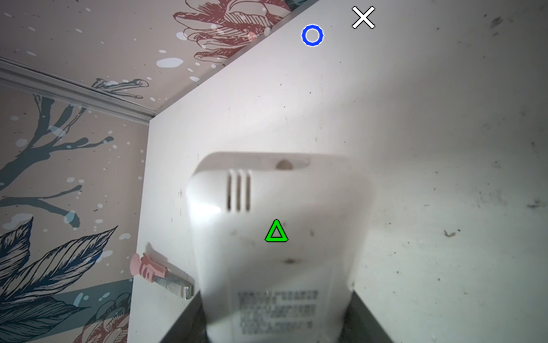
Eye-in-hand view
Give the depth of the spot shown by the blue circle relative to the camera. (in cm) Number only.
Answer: 26.6
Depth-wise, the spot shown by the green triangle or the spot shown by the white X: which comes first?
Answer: spot shown by the green triangle
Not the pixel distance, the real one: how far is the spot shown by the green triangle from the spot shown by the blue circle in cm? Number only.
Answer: 27.9
